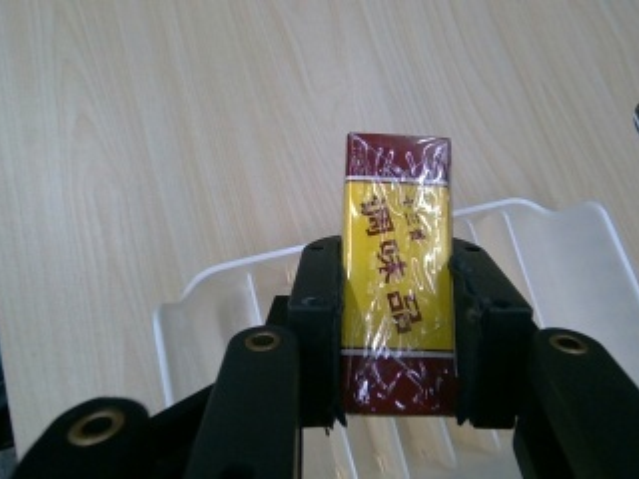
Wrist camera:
Give me the range from the camera to the packet at (398, 272). (in millimeters)
94
What's the z-distance of pixel (374, 114) from the camera, in millimeters?
328
how much further back is pixel (134, 44) compared to pixel (548, 390)
(in millimeters)
262
